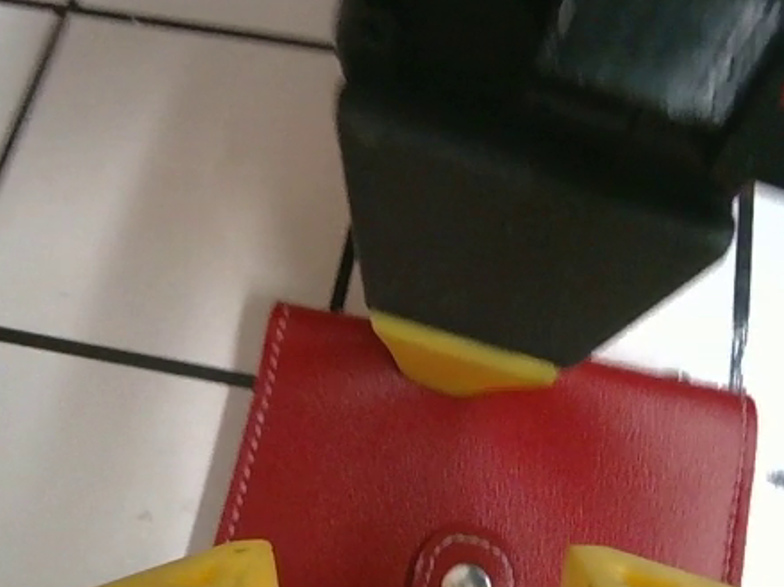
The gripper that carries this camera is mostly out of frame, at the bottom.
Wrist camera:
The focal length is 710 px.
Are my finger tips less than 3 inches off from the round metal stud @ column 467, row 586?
yes
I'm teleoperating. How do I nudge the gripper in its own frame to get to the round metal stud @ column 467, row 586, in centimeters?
1.0 centimeters right, 3.5 centimeters down and 3.1 centimeters forward.
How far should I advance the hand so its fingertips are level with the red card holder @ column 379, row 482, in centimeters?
About 4.7 centimeters.
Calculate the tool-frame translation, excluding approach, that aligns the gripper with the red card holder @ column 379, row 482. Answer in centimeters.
0.8 centimeters left and 2.2 centimeters down.
